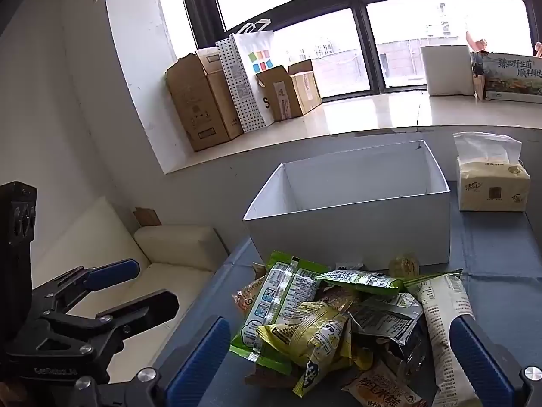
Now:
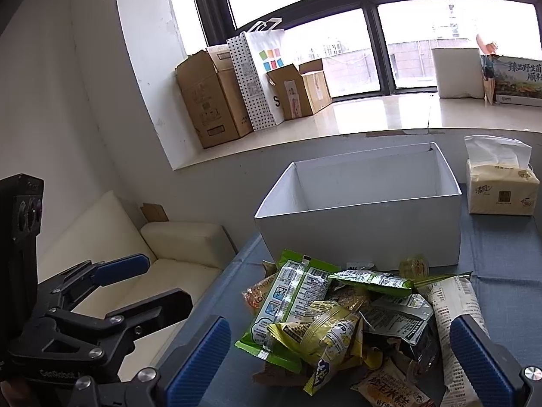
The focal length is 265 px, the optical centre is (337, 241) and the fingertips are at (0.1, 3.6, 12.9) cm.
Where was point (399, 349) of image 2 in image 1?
[388, 349]
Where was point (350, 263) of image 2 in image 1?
[339, 263]
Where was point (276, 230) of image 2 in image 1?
[265, 232]
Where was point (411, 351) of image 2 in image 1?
[400, 350]
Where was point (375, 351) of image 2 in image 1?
[365, 351]
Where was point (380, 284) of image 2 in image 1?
[366, 284]
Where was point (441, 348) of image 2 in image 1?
[432, 347]
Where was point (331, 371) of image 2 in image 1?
[321, 372]
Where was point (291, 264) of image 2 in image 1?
[280, 266]
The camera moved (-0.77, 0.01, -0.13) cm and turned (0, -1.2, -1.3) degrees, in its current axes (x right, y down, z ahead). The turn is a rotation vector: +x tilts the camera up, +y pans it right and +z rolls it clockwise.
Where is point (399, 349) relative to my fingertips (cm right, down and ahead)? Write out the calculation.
Same point in image 1: (388, 349)
Lens distortion: small
Without the rotation = (388, 349) rotated by (0, 1.2, 1.3) degrees = (391, 351)
Parallax in x = 391 - 399 = -8 px, too small to triangulate
Estimated depth ≈ 23.6 cm
Right of the camera ≈ 6.0 cm
Down from the camera ≈ 10.3 cm
Offset = (right, down, depth) - fingertips = (6.0, 10.3, 23.6) - (0.1, 3.6, 12.9) = (5.9, 6.7, 10.7) cm
Is that point where the fingertips would close? no
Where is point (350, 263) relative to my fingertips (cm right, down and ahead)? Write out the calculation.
Same point in image 1: (339, 263)
Lens distortion: small
Without the rotation = (339, 263) rotated by (0, 1.2, 1.3) degrees = (344, 263)
Parallax in x = 344 - 350 = -6 px, too small to triangulate
Estimated depth ≈ 39.0 cm
Right of the camera = (x - centre x) × depth / focal length = (350 - 337) × 39.0 / 265 = 1.9 cm
Down from the camera = (y - centre y) × depth / focal length = (263 - 241) × 39.0 / 265 = 3.2 cm
Offset = (right, down, depth) - fingertips = (1.9, 3.2, 39.0) - (0.1, 3.6, 12.9) = (1.8, -0.4, 26.1) cm
Is that point where the fingertips would close? no
